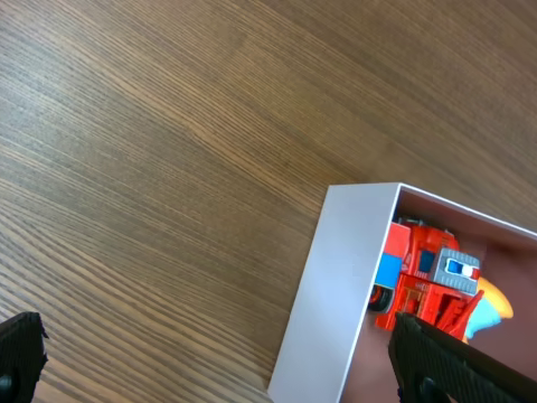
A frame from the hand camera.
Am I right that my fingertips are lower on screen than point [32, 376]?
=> No.
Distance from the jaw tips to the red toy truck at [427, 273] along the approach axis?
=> Approximately 6.3 inches.
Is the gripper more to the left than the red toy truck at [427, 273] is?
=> Yes.
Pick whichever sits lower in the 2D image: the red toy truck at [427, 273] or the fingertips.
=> The fingertips.
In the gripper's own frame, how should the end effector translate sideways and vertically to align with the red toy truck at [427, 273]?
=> 6.5 inches to the right, then 4.1 inches down.
